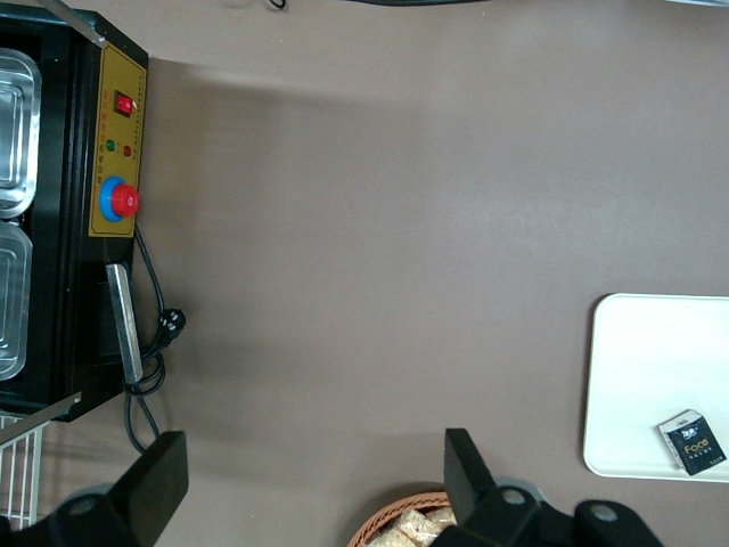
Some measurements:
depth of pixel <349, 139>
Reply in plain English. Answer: Roughly 58.9 centimeters from the viewpoint.
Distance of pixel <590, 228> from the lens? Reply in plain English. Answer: It's about 59.1 centimeters away.
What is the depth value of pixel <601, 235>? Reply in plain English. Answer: The depth is 59.1 centimeters.
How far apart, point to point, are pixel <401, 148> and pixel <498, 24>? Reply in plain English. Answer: Around 20.4 centimeters.
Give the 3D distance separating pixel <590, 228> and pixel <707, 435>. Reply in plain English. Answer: roughly 32.1 centimeters
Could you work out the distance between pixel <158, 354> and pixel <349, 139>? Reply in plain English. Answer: About 39.5 centimeters, straight-line.
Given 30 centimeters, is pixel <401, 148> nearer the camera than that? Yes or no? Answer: no
